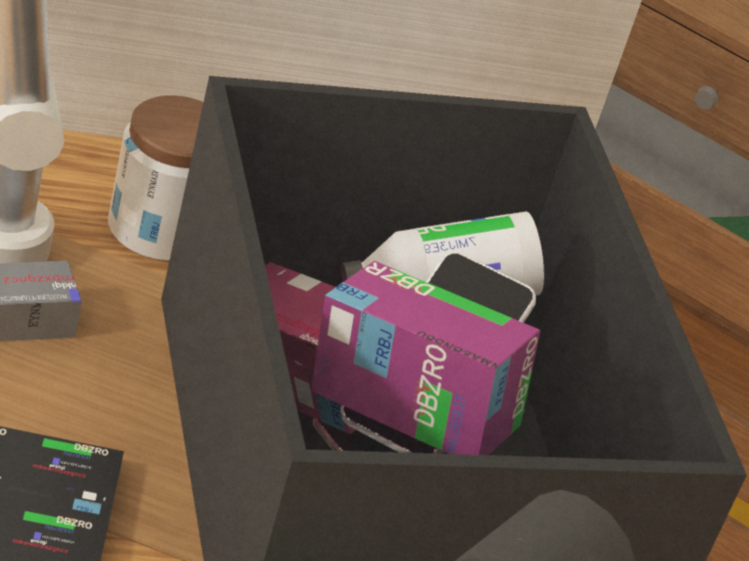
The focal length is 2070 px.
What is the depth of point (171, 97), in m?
1.691
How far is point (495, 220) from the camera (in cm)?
153.1
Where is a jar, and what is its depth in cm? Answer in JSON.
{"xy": [154, 174], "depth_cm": 164.6}
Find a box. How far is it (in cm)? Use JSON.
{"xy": [424, 360], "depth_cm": 135.3}
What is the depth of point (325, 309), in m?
1.380
